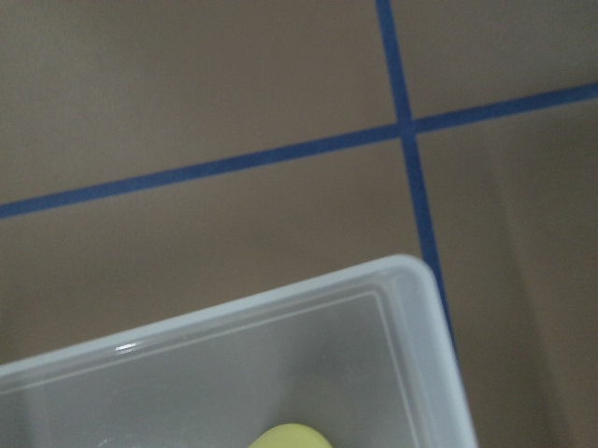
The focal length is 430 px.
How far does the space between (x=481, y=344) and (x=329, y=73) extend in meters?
0.200

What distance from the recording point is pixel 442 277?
0.272 metres

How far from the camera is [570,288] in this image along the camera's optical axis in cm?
26.5

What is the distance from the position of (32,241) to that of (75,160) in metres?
0.063

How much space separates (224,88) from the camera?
298 mm

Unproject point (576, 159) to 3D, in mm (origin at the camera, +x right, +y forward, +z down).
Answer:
(174, 272, -42)

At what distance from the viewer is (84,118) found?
0.306m

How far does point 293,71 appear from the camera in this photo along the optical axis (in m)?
0.295

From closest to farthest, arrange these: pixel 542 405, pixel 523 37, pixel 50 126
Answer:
pixel 542 405, pixel 523 37, pixel 50 126

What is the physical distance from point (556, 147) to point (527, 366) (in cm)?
13.8

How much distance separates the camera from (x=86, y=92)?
0.307m

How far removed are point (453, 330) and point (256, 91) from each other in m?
0.202

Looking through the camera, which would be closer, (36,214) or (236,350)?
(236,350)

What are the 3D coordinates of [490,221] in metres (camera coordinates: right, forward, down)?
(0.120, 0.273, -0.003)

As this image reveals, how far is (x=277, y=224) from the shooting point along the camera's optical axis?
0.285 meters

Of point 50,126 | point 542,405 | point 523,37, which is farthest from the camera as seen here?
point 50,126

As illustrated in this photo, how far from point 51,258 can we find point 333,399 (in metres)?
0.211

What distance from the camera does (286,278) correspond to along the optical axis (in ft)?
0.923

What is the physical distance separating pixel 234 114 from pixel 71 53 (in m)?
0.130

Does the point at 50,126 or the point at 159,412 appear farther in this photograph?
the point at 50,126

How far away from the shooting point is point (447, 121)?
0.925ft

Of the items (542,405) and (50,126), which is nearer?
(542,405)

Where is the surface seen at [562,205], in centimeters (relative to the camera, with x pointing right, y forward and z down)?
(16.3, 27.0, -1.3)
